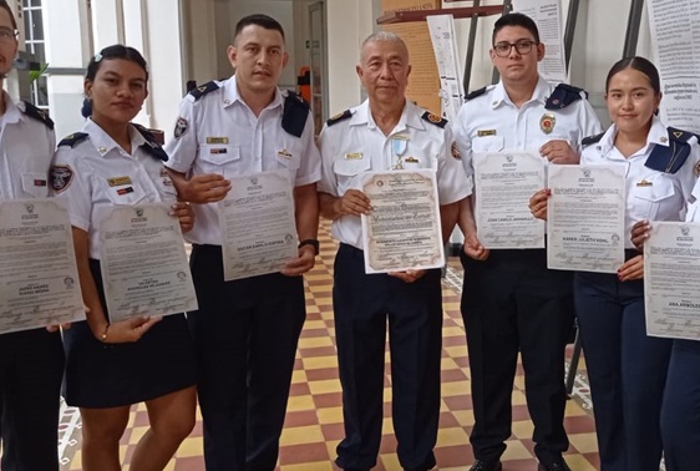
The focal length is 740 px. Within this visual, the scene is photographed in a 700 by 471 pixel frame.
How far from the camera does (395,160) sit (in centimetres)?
253

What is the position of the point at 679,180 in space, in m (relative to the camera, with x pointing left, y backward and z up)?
(-1.01, -2.27, 0.17)

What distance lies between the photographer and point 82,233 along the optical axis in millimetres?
1991

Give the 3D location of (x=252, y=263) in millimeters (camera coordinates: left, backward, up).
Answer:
(305, -2304, -87)

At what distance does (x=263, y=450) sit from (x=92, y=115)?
1313mm

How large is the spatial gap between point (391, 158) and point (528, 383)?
1005 millimetres

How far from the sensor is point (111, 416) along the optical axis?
7.05 feet

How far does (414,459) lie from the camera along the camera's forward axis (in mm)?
2754

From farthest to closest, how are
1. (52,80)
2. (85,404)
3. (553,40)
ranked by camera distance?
1. (52,80)
2. (553,40)
3. (85,404)

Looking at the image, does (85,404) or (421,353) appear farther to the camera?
(421,353)

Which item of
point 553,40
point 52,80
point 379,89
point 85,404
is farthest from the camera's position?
point 52,80

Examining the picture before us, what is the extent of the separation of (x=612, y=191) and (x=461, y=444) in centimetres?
147

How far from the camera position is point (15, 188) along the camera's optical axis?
1897mm

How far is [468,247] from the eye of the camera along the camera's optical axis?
2.64m

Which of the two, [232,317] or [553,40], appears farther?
[553,40]

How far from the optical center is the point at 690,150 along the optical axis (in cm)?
225

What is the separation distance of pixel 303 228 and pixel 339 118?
41cm

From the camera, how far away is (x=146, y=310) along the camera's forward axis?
2064 mm

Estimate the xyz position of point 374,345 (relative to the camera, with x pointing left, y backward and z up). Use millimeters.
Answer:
(-87, -2658, -396)

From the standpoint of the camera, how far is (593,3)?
4.29m

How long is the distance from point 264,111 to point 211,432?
105cm

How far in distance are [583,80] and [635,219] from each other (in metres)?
2.42

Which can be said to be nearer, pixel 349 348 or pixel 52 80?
pixel 349 348
